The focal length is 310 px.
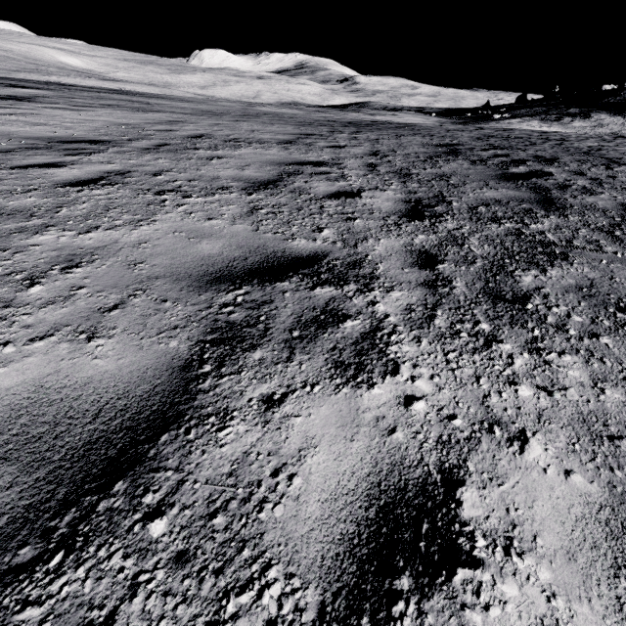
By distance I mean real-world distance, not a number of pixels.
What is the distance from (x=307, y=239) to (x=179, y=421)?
7.02ft

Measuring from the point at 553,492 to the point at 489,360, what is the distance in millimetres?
750

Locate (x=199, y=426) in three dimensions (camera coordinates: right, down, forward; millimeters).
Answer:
(-498, 498, 1367)

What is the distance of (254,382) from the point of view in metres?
1.59

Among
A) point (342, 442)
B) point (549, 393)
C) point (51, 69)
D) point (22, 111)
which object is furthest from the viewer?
point (51, 69)

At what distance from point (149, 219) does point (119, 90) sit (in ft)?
59.5

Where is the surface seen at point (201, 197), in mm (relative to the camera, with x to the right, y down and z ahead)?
(-1357, -1405, 3793)

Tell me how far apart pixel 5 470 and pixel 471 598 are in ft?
5.55

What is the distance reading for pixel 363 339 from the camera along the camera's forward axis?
1928 mm

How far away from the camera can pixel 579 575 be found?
1.09 m

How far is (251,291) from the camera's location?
7.34 feet

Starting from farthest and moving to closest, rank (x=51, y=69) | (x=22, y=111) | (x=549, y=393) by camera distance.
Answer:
(x=51, y=69) > (x=22, y=111) > (x=549, y=393)

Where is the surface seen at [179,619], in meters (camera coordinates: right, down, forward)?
(-0.38, 0.88, 0.90)

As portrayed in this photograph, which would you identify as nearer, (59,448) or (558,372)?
(59,448)

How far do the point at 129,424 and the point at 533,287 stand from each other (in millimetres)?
3012

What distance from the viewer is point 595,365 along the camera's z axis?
1921 millimetres

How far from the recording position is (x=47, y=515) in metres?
1.06

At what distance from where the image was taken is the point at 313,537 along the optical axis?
3.58 feet

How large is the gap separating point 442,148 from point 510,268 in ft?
23.8

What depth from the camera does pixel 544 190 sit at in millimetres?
5148

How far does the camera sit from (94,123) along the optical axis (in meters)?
7.34

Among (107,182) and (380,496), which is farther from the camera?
(107,182)

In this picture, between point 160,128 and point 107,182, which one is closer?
point 107,182
